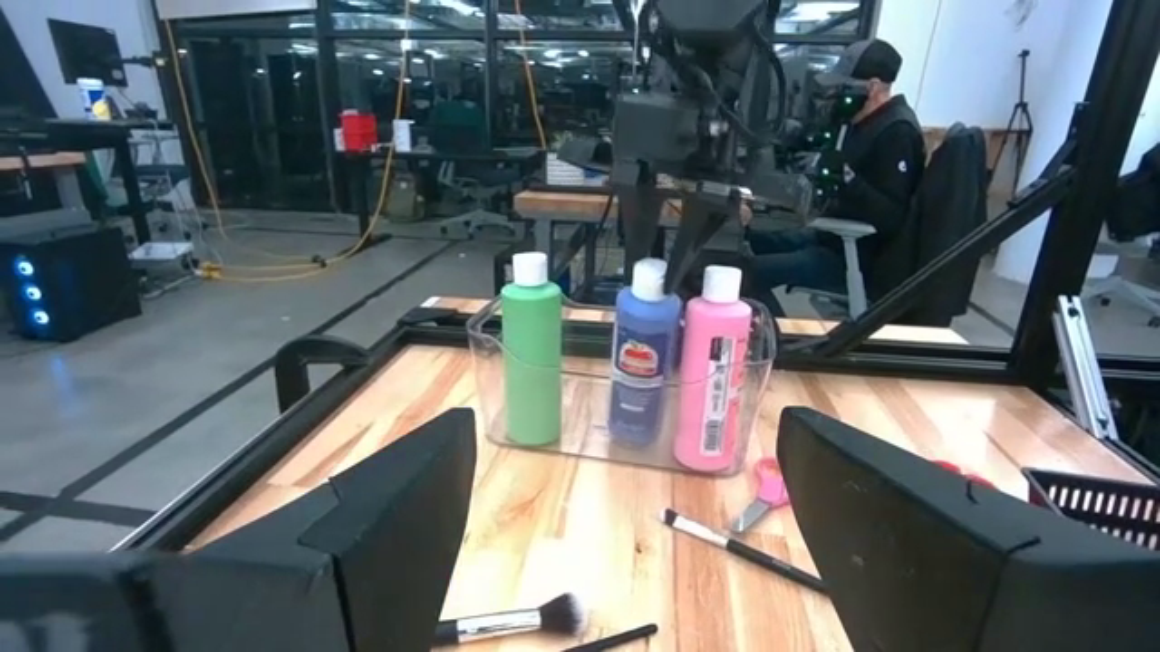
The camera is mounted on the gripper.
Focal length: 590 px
Query: After rotating this photo by 180 degrees, is the green bottle located at (533, 297) to the left or right of the pink bottle located at (718, 316)?
Result: right
Query: Of the two ends of the x-interval covering the green bottle located at (533, 297) and the pink bottle located at (718, 316), which, left or right, is set by the green bottle located at (533, 297)?
Result: left
